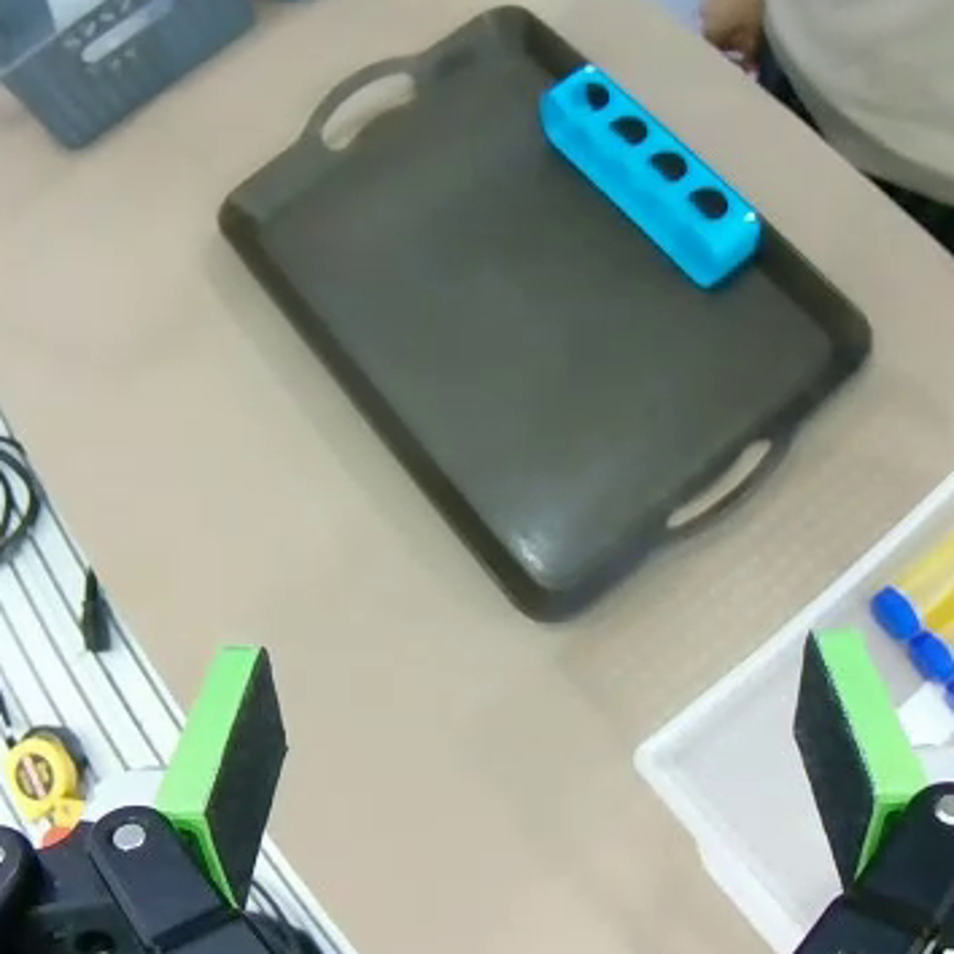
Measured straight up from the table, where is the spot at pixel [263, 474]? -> 0 mm.
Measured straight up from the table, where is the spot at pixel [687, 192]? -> 62 mm.
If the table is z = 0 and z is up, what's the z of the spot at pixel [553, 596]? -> 17 mm.
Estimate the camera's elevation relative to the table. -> 597 mm.
